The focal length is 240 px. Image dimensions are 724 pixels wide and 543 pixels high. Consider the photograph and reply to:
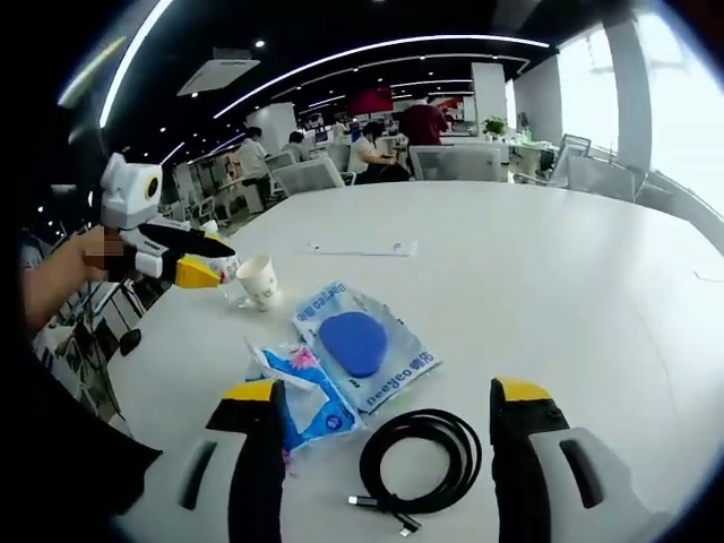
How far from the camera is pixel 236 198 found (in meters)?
3.775

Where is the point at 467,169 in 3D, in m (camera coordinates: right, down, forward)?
(0.405, -0.506, 0.994)

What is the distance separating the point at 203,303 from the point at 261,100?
551.4 centimetres

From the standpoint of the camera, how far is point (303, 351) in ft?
0.928

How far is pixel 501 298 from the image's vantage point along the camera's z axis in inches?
13.91

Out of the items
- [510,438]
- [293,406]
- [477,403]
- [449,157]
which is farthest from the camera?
[449,157]

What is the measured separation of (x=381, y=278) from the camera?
1.464 ft

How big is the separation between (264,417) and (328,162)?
114.2 cm

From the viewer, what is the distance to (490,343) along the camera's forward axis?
289 millimetres

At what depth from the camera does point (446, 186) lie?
904mm

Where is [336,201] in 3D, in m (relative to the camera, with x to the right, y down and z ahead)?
(-0.178, -0.298, 0.911)

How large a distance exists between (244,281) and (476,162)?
1.043 metres

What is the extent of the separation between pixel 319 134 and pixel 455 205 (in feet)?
11.205

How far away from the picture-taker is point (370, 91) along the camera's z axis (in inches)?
105.38

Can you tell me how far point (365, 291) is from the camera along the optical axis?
42.1cm

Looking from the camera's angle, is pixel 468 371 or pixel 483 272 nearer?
pixel 468 371

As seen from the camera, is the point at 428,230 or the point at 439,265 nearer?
the point at 439,265

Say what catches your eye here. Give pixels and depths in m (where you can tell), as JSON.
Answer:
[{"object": "tabletop", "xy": [543, 283], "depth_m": 0.360}, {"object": "coiled black cable", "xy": [421, 458]}, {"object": "wet-wipe packs", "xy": [320, 415], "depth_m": 0.196}]
